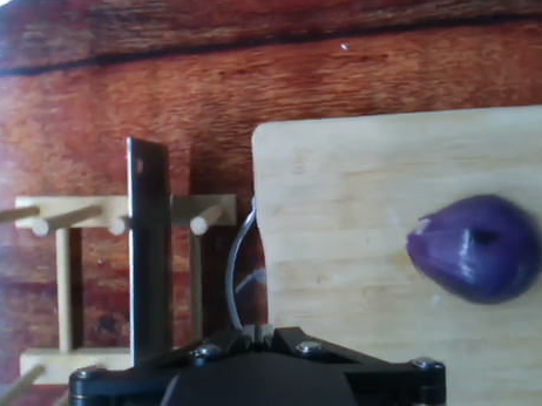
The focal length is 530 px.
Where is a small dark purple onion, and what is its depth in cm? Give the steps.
Position in the image: (481, 248)
Edges: (442, 209), (521, 292)
Size in pixels = √((521 − 442)² + (292 − 209)²) = 115 px
Actual size ≈ 7.4 cm
Distance from the camera = focal length × actual size ÷ size in pixels = 530 × 7.4 ÷ 115 = 34.1 cm
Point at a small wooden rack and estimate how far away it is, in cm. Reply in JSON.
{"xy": [66, 218], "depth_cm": 30.9}
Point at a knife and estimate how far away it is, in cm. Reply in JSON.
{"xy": [149, 242], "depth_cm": 32.0}
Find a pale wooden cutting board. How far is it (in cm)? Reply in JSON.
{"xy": [360, 195], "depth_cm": 37.0}
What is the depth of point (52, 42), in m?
0.387
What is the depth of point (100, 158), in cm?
38.8
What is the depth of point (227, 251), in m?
0.388
